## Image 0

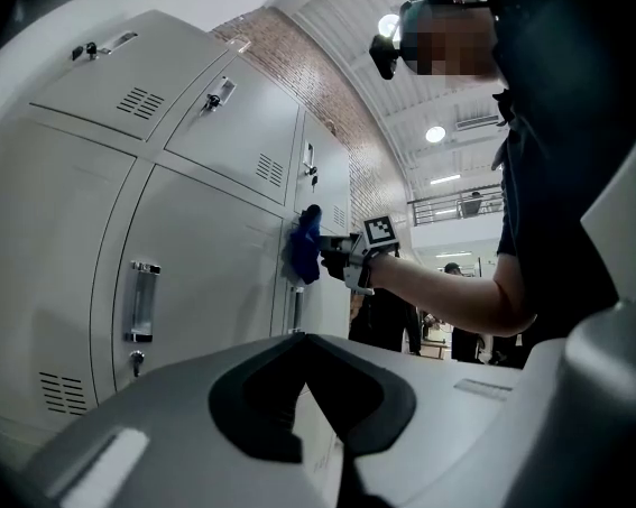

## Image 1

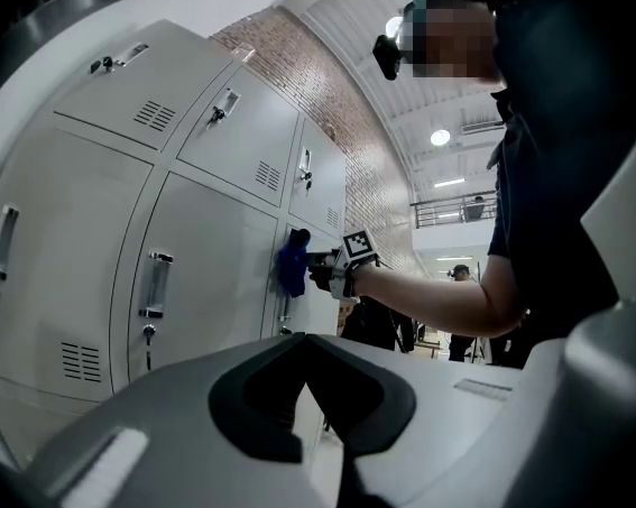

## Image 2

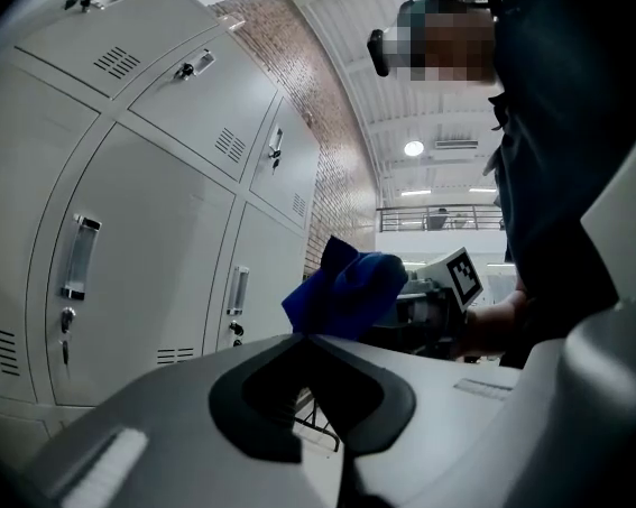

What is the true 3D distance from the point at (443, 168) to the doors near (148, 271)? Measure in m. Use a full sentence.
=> The estimated distance from the doors near (148, 271) to the point at (443, 168) is 6.446 meters.
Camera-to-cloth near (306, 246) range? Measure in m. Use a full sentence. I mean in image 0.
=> The camera is separated from the cloth near (306, 246) by 0.374 meters.
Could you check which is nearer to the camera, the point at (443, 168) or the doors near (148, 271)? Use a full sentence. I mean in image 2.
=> In the comparison between the point at (443, 168) and the doors near (148, 271), the closer to the camera is the doors near (148, 271).
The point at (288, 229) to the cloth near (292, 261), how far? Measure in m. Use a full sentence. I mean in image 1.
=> The real-world distance between the point at (288, 229) and the cloth near (292, 261) is approximately 0.096 meters.
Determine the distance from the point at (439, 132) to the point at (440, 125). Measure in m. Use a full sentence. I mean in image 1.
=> Measured in 3D, the distance from the point at (439, 132) to the point at (440, 125) is 0.225 meters.
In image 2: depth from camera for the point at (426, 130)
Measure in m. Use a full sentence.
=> The camera is separated from the point at (426, 130) by 3.613 meters.
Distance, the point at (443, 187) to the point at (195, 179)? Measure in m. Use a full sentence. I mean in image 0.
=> As the crow flies, the point at (443, 187) to the point at (195, 179) is 6.808 meters.
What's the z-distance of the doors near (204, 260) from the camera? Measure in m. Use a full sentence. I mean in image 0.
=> The picture puts the doors near (204, 260) at a depth of 0.228 meters.
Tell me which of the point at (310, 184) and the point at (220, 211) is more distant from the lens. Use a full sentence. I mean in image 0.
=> Between the point at (310, 184) and the point at (220, 211), the more distant from the lens is the point at (310, 184).
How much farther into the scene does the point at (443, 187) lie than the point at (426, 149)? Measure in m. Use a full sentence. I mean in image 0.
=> Relative to the point at (426, 149), the point at (443, 187) is further back by 0.843 meters.
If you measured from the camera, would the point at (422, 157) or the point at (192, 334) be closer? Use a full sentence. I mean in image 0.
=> Checking the point at (422, 157) against the point at (192, 334), the one with less depth is the point at (192, 334).
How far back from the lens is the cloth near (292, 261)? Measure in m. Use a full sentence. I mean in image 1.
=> Measured from the camera, the cloth near (292, 261) is 0.405 meters away.
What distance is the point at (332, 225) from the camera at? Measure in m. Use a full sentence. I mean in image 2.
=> The point at (332, 225) has a depth from the camera of 2.092 meters.
